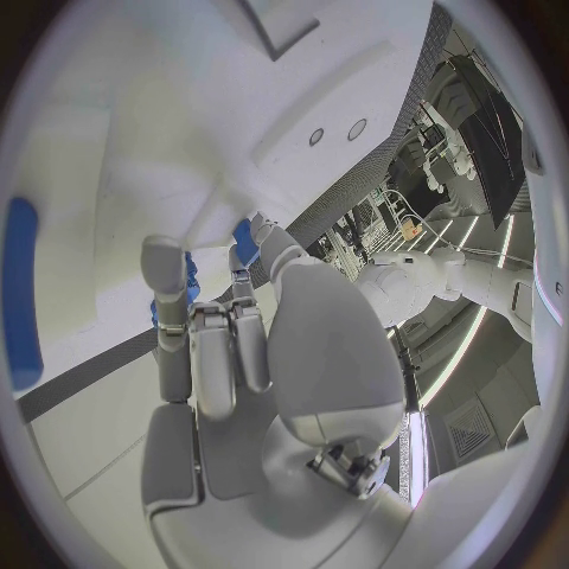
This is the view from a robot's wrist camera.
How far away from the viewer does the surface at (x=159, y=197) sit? Depth: 0.063 metres.
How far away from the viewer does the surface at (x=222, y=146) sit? Depth: 0.066 metres.
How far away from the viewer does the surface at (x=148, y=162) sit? Depth: 0.047 metres.
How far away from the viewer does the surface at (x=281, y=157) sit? Depth: 0.096 metres.
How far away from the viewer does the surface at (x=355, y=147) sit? Depth: 0.134 metres.
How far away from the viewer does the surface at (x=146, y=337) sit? Depth: 0.193 metres.
